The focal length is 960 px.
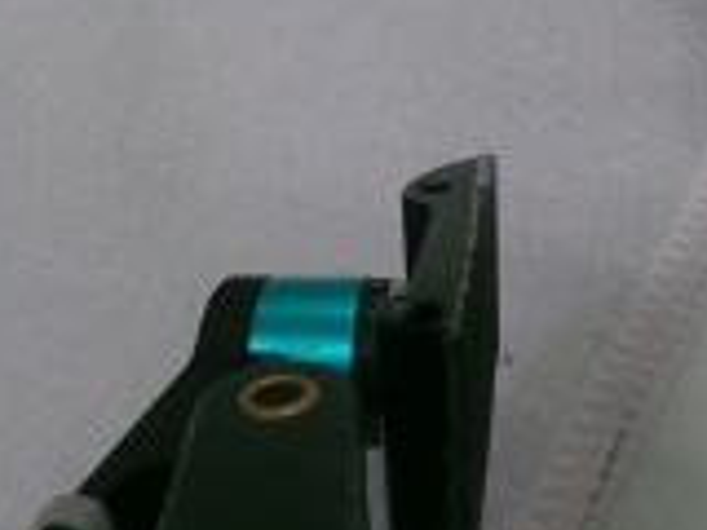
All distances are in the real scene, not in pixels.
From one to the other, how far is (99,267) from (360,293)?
9.5cm

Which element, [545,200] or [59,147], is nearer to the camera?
[545,200]

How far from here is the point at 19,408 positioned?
152 millimetres

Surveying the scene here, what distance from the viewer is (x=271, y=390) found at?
2.86 inches

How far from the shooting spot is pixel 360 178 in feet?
0.533

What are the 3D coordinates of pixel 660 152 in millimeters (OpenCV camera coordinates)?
(49, -18, 147)

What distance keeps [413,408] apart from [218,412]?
0.046ft

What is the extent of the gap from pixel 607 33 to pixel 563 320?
0.195 feet

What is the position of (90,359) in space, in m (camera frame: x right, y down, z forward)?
(-0.038, 0.014, 0.154)

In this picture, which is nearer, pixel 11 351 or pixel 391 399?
pixel 391 399

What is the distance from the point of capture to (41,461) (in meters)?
0.143

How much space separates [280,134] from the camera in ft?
0.558

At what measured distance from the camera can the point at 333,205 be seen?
0.160 metres

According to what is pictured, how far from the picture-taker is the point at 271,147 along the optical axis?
17.0 cm

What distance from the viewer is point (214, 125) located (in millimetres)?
174

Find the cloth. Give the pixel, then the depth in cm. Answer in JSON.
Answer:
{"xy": [143, 6], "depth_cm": 19.2}

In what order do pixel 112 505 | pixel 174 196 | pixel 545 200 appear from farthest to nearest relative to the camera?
pixel 174 196
pixel 545 200
pixel 112 505

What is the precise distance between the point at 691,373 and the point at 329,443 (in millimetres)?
68
